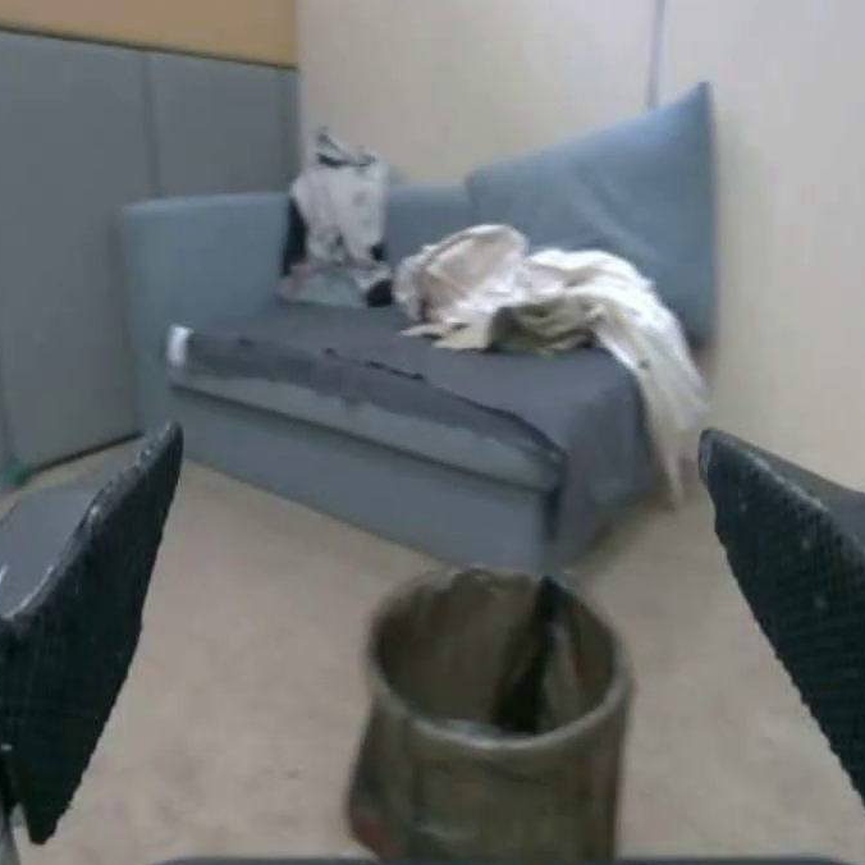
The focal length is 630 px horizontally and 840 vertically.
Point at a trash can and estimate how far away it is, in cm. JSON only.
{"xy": [492, 714], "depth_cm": 72.2}
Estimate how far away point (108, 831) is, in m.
0.775
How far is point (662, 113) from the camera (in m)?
1.460
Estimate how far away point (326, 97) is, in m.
2.219
